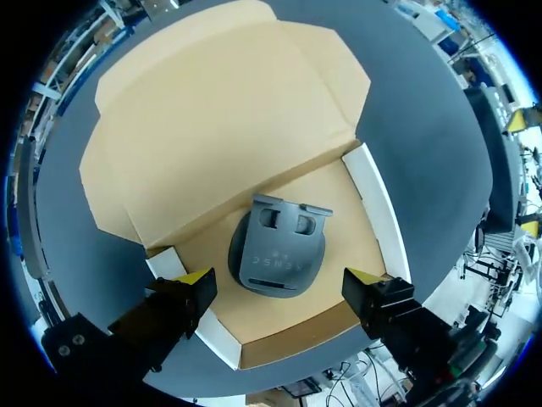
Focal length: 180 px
<question>Report the point-to-point distance between the spot at pixel x=152, y=163 and the spot at pixel x=235, y=82. I need it in m.</question>
<answer>0.084m</answer>
<question>depth of the spot at pixel x=301, y=231
I need it in m.</question>
<answer>0.143m</answer>
<question>The spot at pixel x=369, y=100 is how far from the camera in m?</question>
<answer>0.160m</answer>
<question>How far does the spot at pixel x=152, y=163 lie from the point of view of this shot in m?</question>
<answer>0.103m</answer>
<question>How far are the spot at pixel x=268, y=353 and the spot at pixel x=150, y=297 from each other in m?</question>
<answer>0.144m</answer>
<question>What's the z-distance of the spot at pixel x=150, y=297 from the camera in m?</question>
<answer>0.061m</answer>
<question>Please compute the straight-line distance between the spot at pixel x=249, y=58 and the spot at pixel x=369, y=100. I need it in m.</question>
<answer>0.143m</answer>
